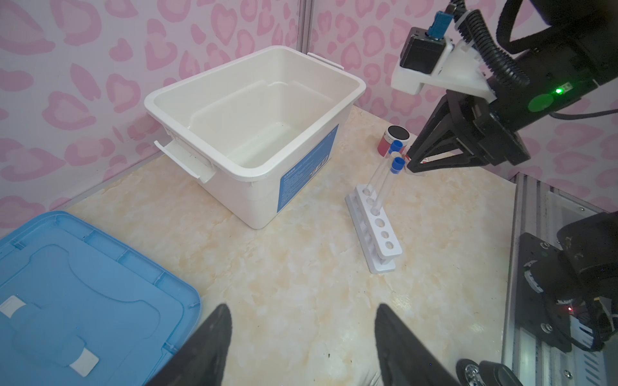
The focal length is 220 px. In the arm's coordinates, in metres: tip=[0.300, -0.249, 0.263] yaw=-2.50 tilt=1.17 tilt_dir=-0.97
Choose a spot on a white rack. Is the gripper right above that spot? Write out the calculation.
White rack: at (380, 265)
Where the gripper would land: (281, 366)
Gap right in the image ≈ 0.165 m
Gap up in the image ≈ 0.127 m
Image right, in the arm's axes = (cos(yaw), sin(yaw)) = (cos(-2.50), sin(-2.50)) = (-0.801, -0.598)
Image up, in the arm's axes = (-sin(yaw), cos(yaw)) = (0.598, -0.801)
Move = gap right × image right + gap up × image up = 0.165 × (-0.801, -0.598) + 0.127 × (0.598, -0.801) = (-0.056, -0.200) m
New position = tip + move = (0.300, -0.249) + (-0.056, -0.200) = (0.244, -0.449) m
Length of the move = √((-0.056)² + (-0.200)²) = 0.208 m
Lined up (within 0.02 m)? 0.208 ≥ 0.02, so no
